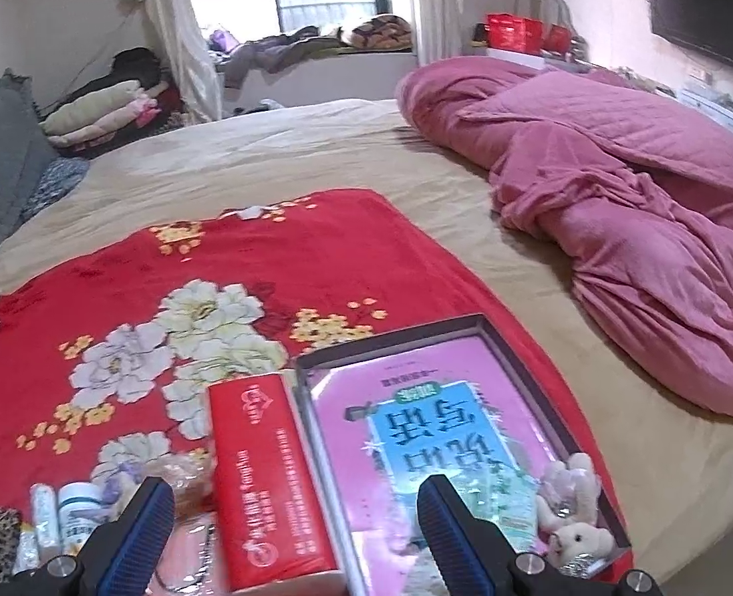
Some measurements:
Query: Estimate how far from the lens the point at (180, 418) is. I need it in cm.
Result: 38.2
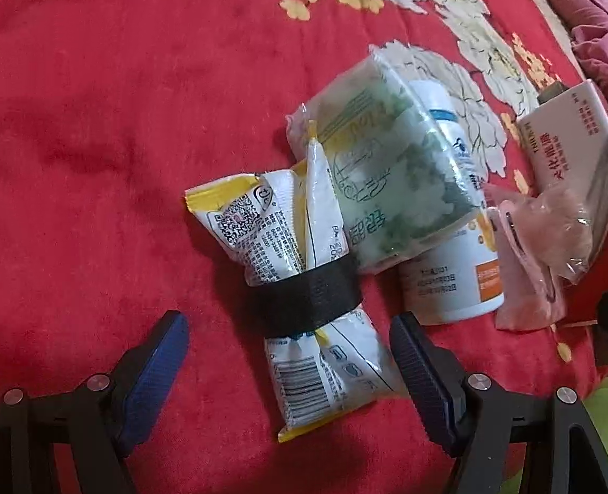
Query: Estimate how far from the lens the point at (545, 126) is. I need it in cm.
Result: 19.6
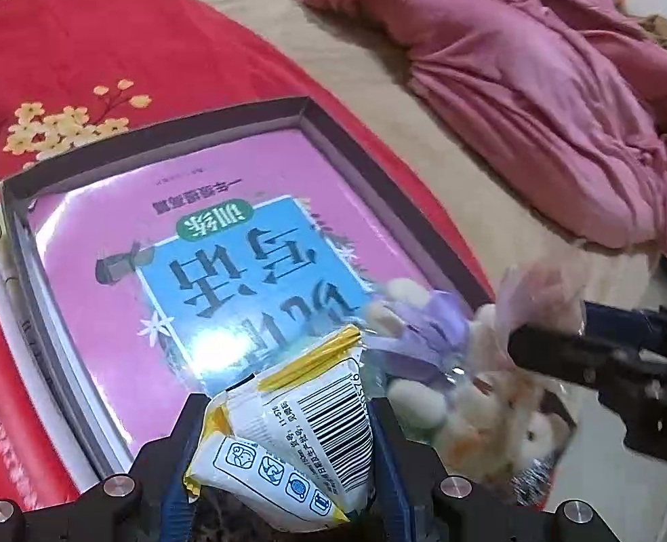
Query: Estimate how far from the lens the point at (573, 319) is. I need it in cm.
Result: 15.4
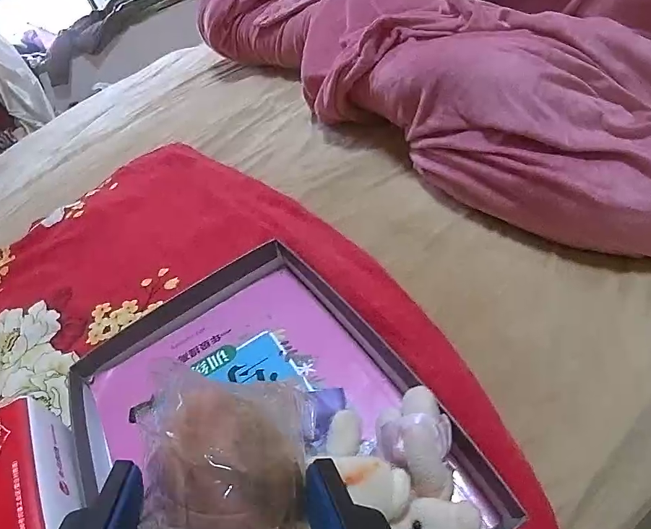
Query: Estimate how far from the lens the point at (581, 210) is. I need it in cm.
Result: 32.3
